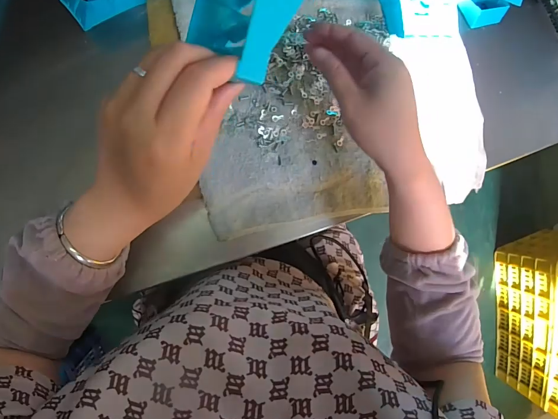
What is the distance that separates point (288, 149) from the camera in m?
0.375

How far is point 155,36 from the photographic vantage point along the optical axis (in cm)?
35.5

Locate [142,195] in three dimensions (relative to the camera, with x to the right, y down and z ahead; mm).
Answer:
(-78, -9, 201)

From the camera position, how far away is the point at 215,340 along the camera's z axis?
0.828 feet

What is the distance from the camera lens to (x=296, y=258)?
1.526 ft

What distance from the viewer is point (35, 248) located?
21.6 centimetres

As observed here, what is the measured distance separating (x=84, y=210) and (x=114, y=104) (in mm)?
81

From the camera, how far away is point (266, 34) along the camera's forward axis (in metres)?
0.198

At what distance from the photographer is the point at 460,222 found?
126.7 centimetres

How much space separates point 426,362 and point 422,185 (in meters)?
0.174

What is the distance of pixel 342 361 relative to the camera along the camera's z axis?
24.6 cm

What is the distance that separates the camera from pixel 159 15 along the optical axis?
0.355 m

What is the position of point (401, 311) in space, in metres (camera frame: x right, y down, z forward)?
(0.119, 0.091, 0.321)

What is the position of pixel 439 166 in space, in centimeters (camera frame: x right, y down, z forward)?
(19.3, -5.4, 40.5)
